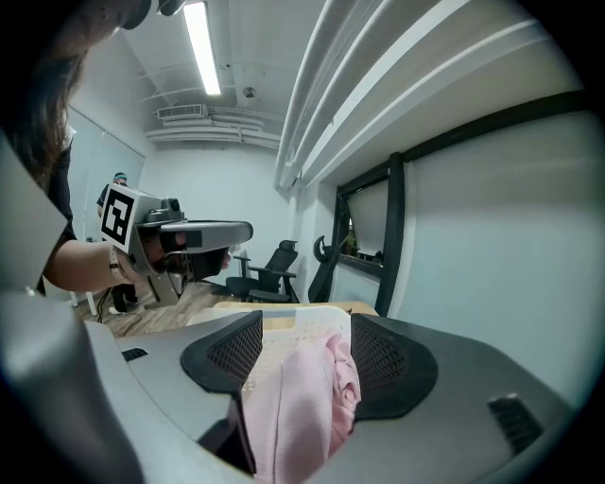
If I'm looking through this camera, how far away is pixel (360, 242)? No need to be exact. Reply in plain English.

Pixel (360, 242) is at a depth of 178 cm.

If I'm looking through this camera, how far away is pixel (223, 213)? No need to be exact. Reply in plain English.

Pixel (223, 213) is at a depth of 234 cm.

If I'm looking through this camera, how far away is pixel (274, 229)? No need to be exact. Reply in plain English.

Pixel (274, 229) is at a depth of 260 cm.

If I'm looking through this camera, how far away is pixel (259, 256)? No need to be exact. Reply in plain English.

Pixel (259, 256) is at a depth of 257 cm.

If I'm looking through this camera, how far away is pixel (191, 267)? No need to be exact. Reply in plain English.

Pixel (191, 267) is at a depth of 17 cm.

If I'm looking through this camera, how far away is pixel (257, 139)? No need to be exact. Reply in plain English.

Pixel (257, 139) is at a depth of 209 cm.

